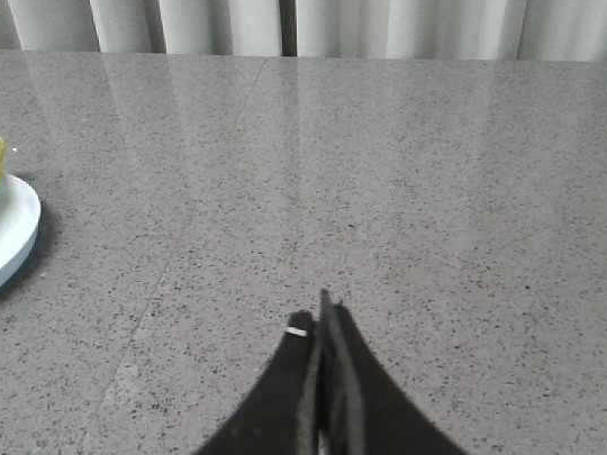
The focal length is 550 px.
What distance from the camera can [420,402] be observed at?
28.8cm

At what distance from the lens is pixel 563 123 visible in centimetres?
53.7

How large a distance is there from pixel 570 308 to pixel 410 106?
30.3cm

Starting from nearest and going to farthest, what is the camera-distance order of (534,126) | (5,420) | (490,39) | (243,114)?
(5,420), (534,126), (243,114), (490,39)

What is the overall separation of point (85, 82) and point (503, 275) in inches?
20.46

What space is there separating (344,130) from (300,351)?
1.506 ft

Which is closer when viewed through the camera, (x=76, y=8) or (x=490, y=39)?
(x=490, y=39)

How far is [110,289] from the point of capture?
0.363 m

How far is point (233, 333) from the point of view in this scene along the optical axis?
0.329 metres

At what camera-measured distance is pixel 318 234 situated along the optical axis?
1.323 feet

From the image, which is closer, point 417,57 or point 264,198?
point 264,198

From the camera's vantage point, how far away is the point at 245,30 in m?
0.705

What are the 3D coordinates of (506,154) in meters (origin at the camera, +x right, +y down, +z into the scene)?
(0.181, -0.065, 0.490)

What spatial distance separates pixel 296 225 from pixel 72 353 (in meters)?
0.171

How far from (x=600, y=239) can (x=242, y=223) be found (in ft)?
0.843

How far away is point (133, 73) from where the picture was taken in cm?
66.9

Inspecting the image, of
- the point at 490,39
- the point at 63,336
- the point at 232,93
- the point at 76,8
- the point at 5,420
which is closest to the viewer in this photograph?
the point at 5,420

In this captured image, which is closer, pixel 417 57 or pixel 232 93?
pixel 232 93

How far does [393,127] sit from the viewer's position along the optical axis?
538 mm

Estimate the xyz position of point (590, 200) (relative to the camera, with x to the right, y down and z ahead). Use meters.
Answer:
(0.223, -0.021, 0.429)

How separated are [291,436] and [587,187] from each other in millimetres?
443

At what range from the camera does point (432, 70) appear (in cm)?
66.1

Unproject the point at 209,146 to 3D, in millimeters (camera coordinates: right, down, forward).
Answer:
(-88, -76, 515)
